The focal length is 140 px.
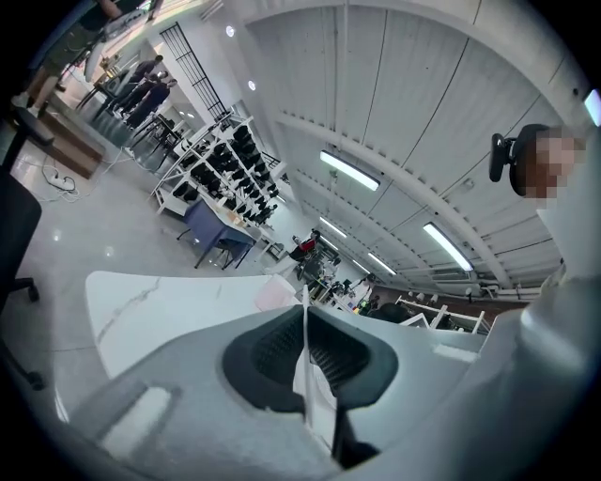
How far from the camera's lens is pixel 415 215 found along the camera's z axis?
2.282 m

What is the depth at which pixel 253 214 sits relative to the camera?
3278 mm

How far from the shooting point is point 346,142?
200.8cm

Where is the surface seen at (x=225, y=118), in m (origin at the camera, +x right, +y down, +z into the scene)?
(-1.312, -2.003, 1.836)

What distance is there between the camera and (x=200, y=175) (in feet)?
5.483

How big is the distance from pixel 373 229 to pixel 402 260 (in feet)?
5.377

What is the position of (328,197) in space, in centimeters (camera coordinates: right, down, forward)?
(73.3, -111.7, 401.1)

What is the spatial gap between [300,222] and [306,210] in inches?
18.87

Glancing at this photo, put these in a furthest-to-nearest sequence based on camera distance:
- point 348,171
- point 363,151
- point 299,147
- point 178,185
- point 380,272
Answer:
point 380,272
point 299,147
point 348,171
point 363,151
point 178,185

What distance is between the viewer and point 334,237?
5.099 m

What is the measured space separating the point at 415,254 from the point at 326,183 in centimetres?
311.5

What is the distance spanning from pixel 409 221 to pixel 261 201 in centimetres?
329.7

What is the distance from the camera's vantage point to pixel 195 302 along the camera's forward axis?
0.195m

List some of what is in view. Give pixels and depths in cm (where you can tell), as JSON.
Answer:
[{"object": "plate", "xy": [313, 396]}, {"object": "pale cup", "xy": [274, 292], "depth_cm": 34.7}, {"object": "blue table", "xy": [218, 231], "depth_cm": 136.7}, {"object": "glossy floor", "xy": [66, 225]}]

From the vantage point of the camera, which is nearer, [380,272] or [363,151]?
[363,151]

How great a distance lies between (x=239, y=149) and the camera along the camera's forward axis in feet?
6.589

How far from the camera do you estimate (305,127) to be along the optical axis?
223.0cm

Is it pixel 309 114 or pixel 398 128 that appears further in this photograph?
pixel 309 114
